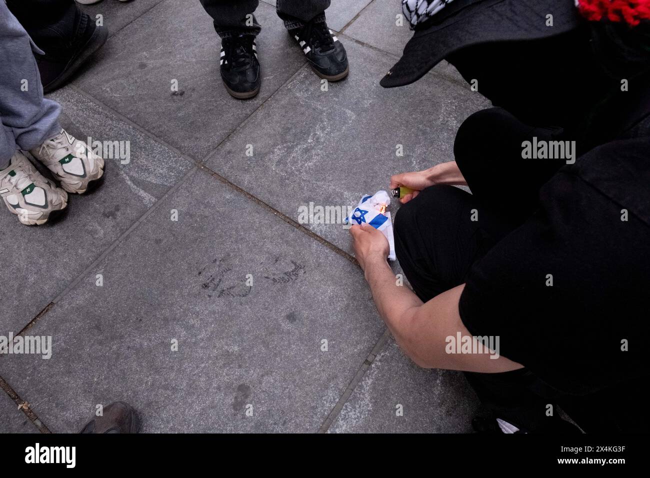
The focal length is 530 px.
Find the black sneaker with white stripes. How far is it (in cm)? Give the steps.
Location: (240, 66)
Edges: (236, 36), (244, 99)
Span in the image = √((244 − 236)² + (99 − 36)²) = 64 px
Physical span ≈ 20.6 cm
Depth = focal length × physical span ÷ span in the image = 530 × 20.6 ÷ 64 = 170.6 cm
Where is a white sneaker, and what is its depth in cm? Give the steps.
Location: (70, 162)
Edges: (43, 143), (96, 180)
Span in the image = √((96 − 43)² + (180 − 143)²) = 65 px
Physical span ≈ 18.1 cm
Depth = focal length × physical span ÷ span in the image = 530 × 18.1 ÷ 65 = 147.6 cm
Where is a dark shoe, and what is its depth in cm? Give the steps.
Location: (70, 55)
Edges: (41, 82), (103, 26)
Span in the image = √((103 − 41)² + (82 − 26)²) = 84 px
Physical span ≈ 27.8 cm
Depth = focal length × physical span ÷ span in the image = 530 × 27.8 ÷ 84 = 175.4 cm
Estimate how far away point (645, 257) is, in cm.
71.3
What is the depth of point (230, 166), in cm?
156.7
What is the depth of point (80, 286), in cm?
136.3
